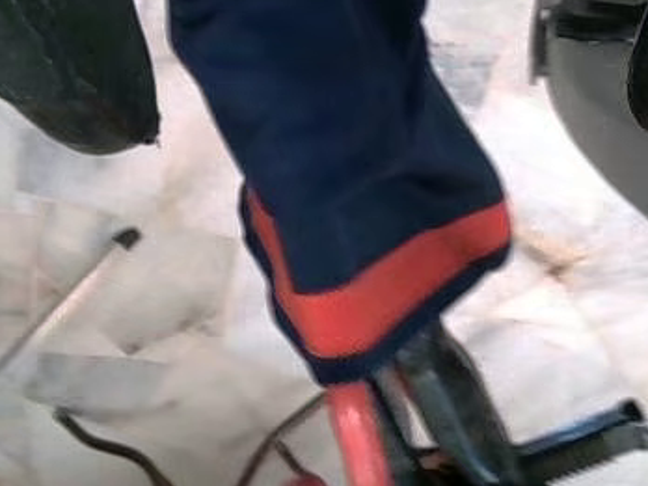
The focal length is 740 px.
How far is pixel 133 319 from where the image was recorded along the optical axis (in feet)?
3.832

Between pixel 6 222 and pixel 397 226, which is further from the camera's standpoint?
pixel 6 222

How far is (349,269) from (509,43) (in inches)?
29.36

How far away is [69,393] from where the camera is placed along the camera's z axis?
50.12 inches

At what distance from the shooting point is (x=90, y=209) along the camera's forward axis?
1027 millimetres

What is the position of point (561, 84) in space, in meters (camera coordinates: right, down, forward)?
(0.136, -0.091, 0.419)

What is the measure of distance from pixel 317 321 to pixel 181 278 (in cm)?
96.6

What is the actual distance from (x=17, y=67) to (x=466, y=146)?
0.498 ft

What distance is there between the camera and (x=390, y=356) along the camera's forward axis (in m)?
0.188

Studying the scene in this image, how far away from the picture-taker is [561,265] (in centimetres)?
108.3

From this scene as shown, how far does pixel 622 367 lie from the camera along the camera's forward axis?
124.2cm

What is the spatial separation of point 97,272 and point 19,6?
100.9 cm

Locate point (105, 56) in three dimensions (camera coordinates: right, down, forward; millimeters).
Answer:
(-24, -21, 81)

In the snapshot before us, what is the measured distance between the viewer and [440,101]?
203 mm

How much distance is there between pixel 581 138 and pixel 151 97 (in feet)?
1.097

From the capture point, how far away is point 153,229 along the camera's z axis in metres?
1.059

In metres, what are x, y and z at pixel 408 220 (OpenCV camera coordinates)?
(0.021, -0.006, 0.188)

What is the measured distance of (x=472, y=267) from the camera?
8.07 inches

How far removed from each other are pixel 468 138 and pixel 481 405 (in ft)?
0.265
